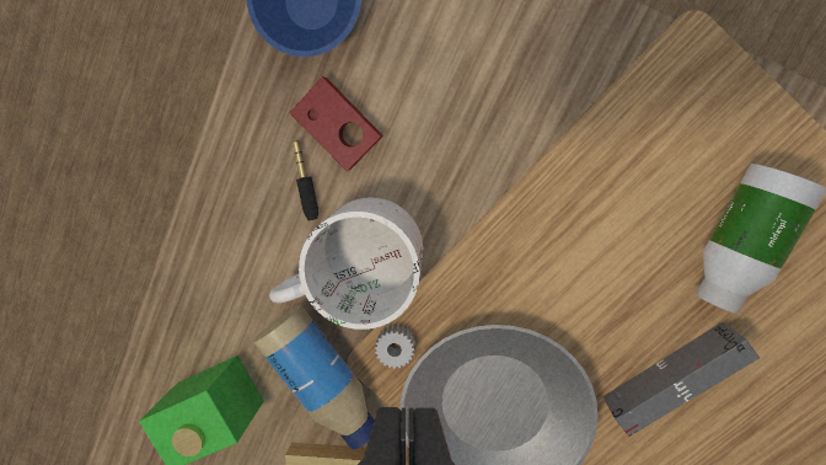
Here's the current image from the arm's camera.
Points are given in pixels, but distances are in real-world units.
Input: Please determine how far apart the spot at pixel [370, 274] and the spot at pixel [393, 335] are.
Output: 0.05 meters
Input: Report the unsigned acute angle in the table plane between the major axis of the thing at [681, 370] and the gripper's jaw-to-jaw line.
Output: 39 deg
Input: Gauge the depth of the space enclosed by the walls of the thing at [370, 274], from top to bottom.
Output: 0.07 meters
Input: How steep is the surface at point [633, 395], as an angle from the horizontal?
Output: 90 deg
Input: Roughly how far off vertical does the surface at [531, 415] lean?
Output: 90 deg
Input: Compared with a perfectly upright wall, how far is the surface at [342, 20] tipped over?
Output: 36 deg
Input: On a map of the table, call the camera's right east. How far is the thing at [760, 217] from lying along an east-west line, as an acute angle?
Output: 69 deg
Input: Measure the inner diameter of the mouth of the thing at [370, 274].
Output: 0.08 meters
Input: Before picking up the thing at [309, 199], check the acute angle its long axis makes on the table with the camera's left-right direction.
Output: 80 deg
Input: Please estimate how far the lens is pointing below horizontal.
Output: 78 deg
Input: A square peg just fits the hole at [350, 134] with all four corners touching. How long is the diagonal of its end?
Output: 0.02 meters
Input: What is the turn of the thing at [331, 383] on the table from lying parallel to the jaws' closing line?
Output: 54 deg
